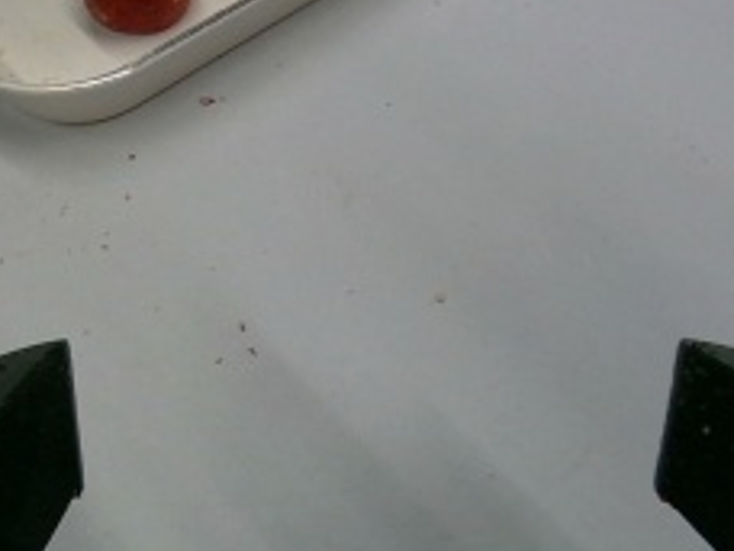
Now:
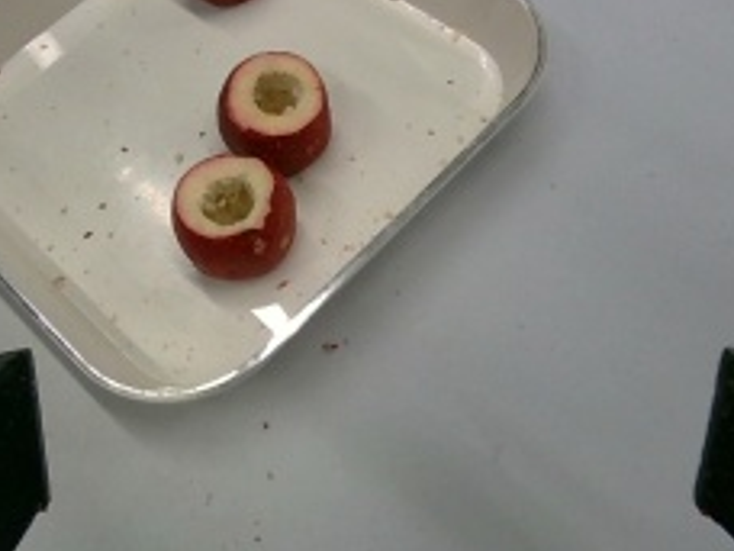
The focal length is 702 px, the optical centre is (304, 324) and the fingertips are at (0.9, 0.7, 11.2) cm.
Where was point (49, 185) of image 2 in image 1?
out of view
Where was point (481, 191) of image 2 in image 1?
out of view
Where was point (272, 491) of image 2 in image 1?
[127, 209]
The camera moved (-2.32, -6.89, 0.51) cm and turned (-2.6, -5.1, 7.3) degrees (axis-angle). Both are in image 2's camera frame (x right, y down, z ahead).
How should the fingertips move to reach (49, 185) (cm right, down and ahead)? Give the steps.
Match in image 1: out of view, so can't triangulate
Estimated depth ≈ 20.2 cm
Right of the camera = (x - centre x) * depth / focal length = (49 - 304) * 20.2 / 702 = -7.3 cm
Down from the camera = (y - centre y) * depth / focal length = (185 - 324) * 20.2 / 702 = -4.0 cm
Offset = (right, down, depth) - fingertips = (-7.3, -4.0, 20.2) - (0.9, 0.7, 11.2) = (-8.2, -4.7, 9.0) cm
Between the fingers? no
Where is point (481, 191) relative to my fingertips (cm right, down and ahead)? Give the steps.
Match in image 1: out of view, so can't triangulate
Estimated depth ≈ 18.7 cm
Right of the camera = (x - centre x) * depth / focal length = (481 - 304) * 18.7 / 702 = 4.7 cm
Down from the camera = (y - centre y) * depth / focal length = (191 - 324) * 18.7 / 702 = -3.5 cm
Offset = (right, down, depth) - fingertips = (4.7, -3.5, 18.7) - (0.9, 0.7, 11.2) = (3.8, -4.2, 7.5) cm
Between the fingers? no
